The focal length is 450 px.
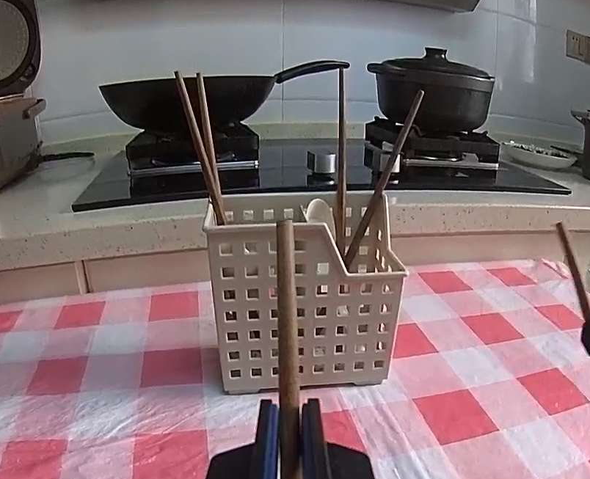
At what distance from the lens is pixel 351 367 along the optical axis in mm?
361

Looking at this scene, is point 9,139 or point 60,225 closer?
point 60,225

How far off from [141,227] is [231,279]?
0.22m

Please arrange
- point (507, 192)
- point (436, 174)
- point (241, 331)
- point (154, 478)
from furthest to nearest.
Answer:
point (436, 174) > point (507, 192) > point (241, 331) > point (154, 478)

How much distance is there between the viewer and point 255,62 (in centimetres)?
102.6

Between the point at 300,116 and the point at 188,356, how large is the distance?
810mm

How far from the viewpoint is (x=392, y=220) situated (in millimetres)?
557

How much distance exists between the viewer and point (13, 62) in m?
0.81

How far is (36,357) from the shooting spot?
0.40m

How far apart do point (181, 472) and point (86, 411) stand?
0.11 metres

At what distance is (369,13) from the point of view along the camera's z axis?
1.03 m

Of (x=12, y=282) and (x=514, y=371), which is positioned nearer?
(x=514, y=371)

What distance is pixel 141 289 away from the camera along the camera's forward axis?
0.54 m

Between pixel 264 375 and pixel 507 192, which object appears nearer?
pixel 264 375

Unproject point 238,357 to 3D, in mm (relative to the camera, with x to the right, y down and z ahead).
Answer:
(-45, 92, 347)

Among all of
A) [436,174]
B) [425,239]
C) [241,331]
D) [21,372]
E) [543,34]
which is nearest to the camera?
[241,331]

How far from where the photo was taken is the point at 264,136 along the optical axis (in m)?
1.06

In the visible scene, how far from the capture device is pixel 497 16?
110.0 cm

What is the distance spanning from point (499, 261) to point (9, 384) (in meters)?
0.66

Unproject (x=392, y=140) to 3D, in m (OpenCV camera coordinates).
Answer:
(0.179, -0.187, 0.817)

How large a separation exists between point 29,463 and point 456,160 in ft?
2.62

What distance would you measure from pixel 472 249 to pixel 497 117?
2.562 feet

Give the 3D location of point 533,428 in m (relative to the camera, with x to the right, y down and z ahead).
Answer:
(0.198, 0.149, 0.311)
